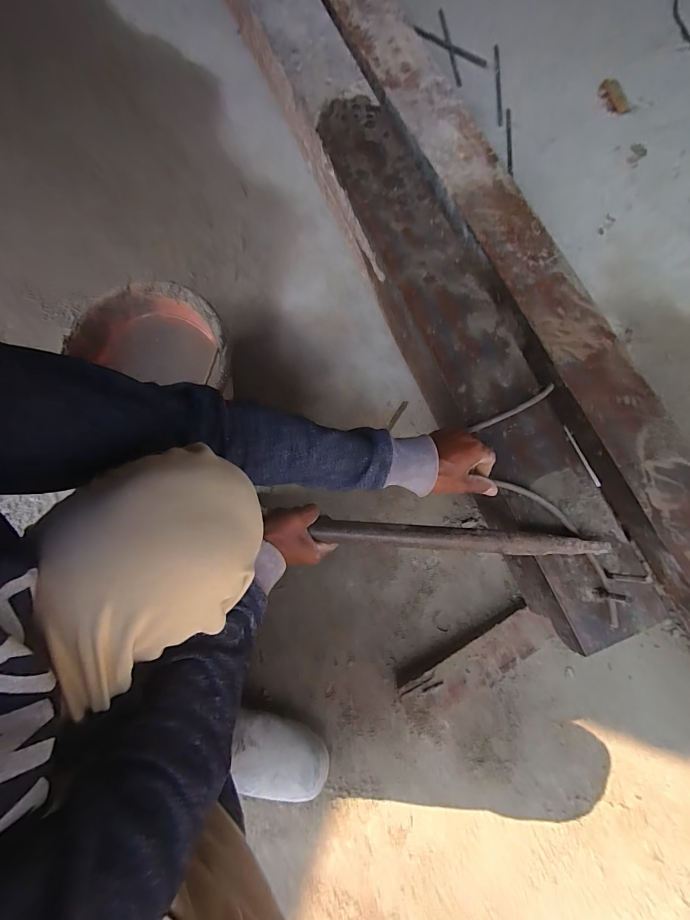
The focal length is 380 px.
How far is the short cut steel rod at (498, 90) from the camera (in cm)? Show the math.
Opposite edges: (496, 44), (500, 127)
True size ≈ 18.0 cm
Apparent size = √((500 - 496)² + (127 - 44)²) = 83 px
Depth = focal length × true size / apparent size = 380 × 18.0 / 83 = 82.4 cm
